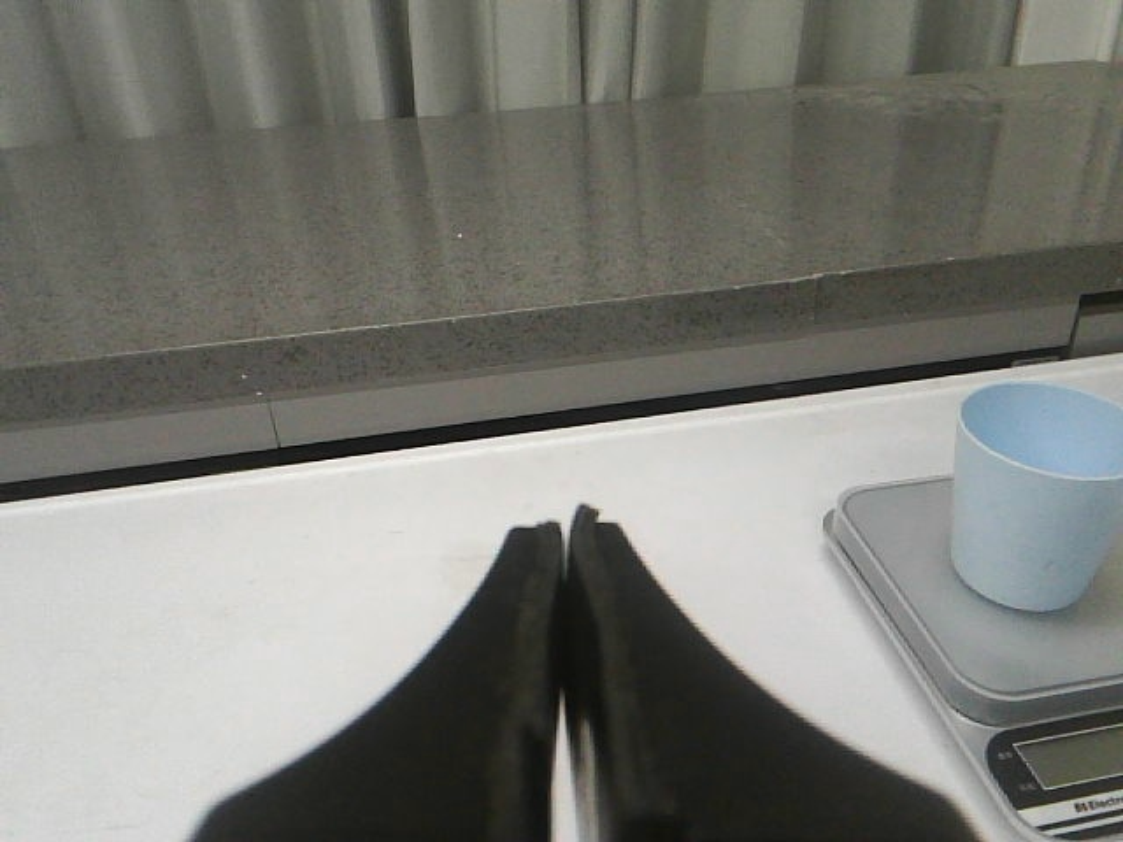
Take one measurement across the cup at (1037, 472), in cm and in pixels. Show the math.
Actual size ≈ 10.2 cm
Endpoints: (1033, 611), (1041, 383)
Apparent size = √((1041 − 1033)² + (611 − 383)²) = 228 px
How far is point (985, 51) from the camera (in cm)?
119.9
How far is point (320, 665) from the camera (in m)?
0.427
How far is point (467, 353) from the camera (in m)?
0.562
